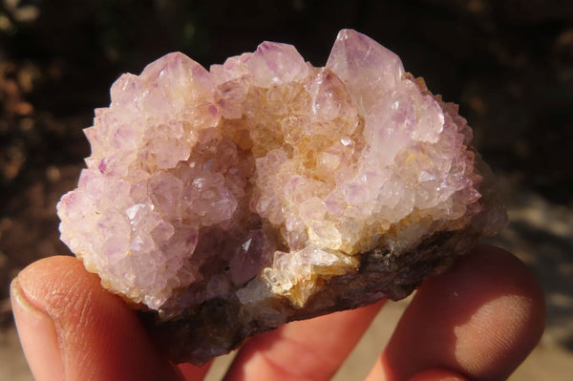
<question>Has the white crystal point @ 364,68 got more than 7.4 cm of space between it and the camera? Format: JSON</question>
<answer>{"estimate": true}</answer>
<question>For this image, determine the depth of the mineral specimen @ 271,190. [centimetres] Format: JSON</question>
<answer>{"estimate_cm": 12}</answer>
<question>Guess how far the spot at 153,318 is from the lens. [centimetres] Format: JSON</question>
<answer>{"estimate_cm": 13}</answer>
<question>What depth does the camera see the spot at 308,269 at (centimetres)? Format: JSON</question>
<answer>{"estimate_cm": 12}</answer>
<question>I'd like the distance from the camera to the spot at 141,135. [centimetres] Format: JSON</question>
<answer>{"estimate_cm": 12}</answer>
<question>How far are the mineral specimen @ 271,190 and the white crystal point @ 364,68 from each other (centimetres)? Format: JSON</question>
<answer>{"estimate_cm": 2}</answer>
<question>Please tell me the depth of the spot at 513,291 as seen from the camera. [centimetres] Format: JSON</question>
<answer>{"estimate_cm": 14}</answer>
